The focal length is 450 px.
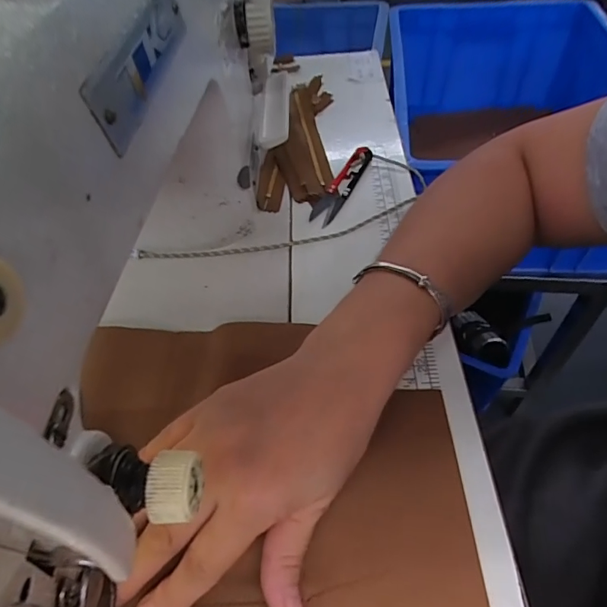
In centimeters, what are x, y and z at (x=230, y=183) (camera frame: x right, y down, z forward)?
(-5.4, -9.0, 33.6)

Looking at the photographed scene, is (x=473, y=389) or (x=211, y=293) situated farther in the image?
(x=473, y=389)

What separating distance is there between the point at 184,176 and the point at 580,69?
864 millimetres

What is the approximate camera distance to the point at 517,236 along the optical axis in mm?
297

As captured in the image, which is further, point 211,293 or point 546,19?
point 546,19

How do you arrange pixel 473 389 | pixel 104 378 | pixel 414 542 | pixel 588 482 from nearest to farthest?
pixel 414 542, pixel 104 378, pixel 588 482, pixel 473 389

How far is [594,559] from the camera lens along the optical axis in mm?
362

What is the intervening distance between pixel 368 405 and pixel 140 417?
0.146 metres

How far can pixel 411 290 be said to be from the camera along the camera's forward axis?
256 mm

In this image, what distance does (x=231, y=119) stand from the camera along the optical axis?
31.2 centimetres

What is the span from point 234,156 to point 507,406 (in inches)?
34.64

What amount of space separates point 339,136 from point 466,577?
0.615m

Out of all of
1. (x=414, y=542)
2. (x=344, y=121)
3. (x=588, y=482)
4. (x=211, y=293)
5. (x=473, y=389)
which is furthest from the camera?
(x=473, y=389)

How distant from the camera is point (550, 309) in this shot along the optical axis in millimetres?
804

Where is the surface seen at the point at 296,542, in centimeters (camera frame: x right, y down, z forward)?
(-0.3, 11.4, 21.5)

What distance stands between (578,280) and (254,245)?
1.752 ft

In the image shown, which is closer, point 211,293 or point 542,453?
point 211,293

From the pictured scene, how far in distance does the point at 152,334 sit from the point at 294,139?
0.818ft

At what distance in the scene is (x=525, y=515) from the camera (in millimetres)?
374

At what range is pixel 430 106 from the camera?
0.912 meters

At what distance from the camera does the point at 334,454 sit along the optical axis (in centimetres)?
21.1

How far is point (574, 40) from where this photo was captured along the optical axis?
830 mm

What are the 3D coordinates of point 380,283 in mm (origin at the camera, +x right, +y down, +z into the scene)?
(45, -12, 262)
